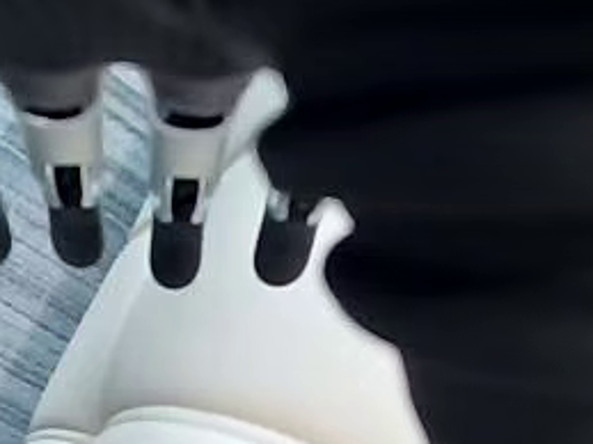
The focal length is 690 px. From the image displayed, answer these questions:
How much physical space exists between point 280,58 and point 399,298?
23mm

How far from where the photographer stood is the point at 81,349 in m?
0.458

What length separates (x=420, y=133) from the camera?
0.058 m

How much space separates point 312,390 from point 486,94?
0.251 metres

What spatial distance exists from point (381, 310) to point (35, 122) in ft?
0.313

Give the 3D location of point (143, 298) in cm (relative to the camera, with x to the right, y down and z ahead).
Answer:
(-9.3, 4.5, 41.1)

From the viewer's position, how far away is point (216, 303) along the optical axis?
33.4 cm

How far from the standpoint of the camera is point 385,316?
0.065 metres

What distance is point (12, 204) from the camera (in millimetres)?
603

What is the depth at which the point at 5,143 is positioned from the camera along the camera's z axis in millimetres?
618

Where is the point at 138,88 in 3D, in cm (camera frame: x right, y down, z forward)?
(-16.4, -13.6, 72.8)

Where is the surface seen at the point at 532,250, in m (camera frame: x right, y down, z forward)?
(0.018, 0.003, 0.058)

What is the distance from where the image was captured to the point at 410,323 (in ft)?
0.210

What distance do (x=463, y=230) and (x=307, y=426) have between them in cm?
23.9

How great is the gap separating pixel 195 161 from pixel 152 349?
216mm

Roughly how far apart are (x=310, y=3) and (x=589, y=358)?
0.114 feet

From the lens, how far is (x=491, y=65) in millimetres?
56

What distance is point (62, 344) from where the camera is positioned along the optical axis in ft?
1.936
